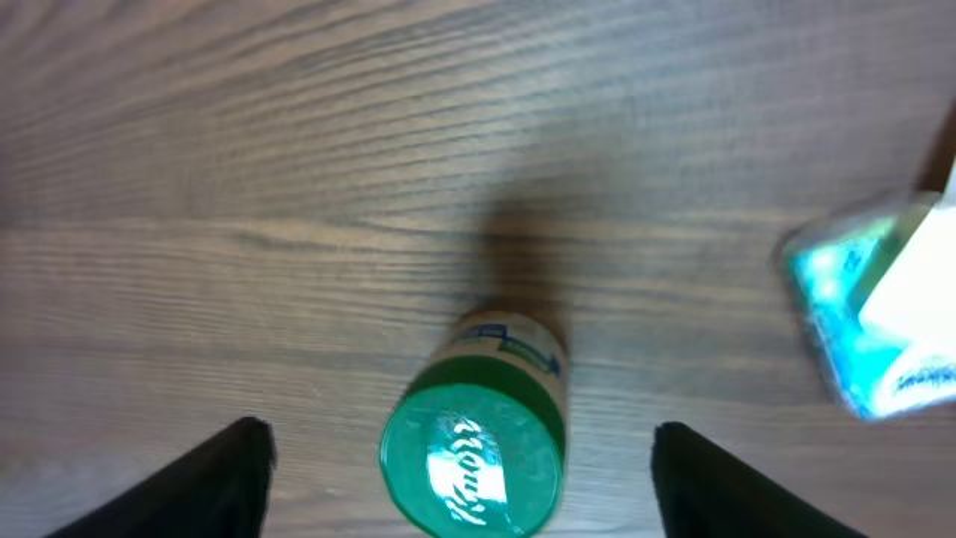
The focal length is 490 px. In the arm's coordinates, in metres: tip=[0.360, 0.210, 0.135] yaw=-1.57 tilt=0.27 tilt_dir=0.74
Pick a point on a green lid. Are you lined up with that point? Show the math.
Green lid: pixel (472, 440)
Spot straight below the gripper: (530, 271)
Error right in the picture: about -0.009 m
Error up in the picture: about -0.032 m
Picture right, in the arm's axes = (cos(yaw), sin(yaw)) = (cos(-1.57), sin(-1.57)) = (0.001, -1.000)
Picture up, in the arm's axes = (-sin(yaw), cos(yaw)) = (1.000, 0.001)
Move = error right * picture right + error up * picture up = -0.009 * (0.001, -1.000) + (-0.032) * (1.000, 0.001) = (-0.032, 0.009) m
Goal = tip + move = (0.360, 0.210) + (-0.032, 0.009) = (0.328, 0.219) m
Length of the move = sqrt((-0.032)^2 + 0.009^2) = 0.033 m
Lined up (within 0.02 m)? 0.033 >= 0.02, so no
